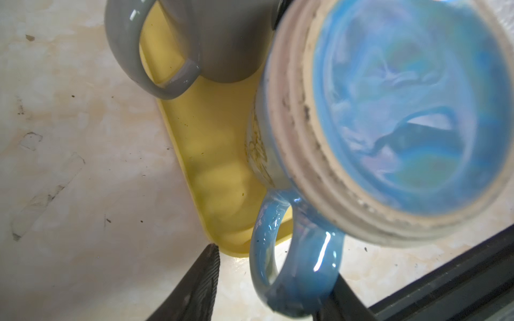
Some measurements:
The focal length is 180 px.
to reach the blue butterfly mug at column 403, row 111 the gripper should move how much each direction in its frame
(in cm) A rough figure will do.

4 centimetres to the right, 7 centimetres up and 1 centimetre back.

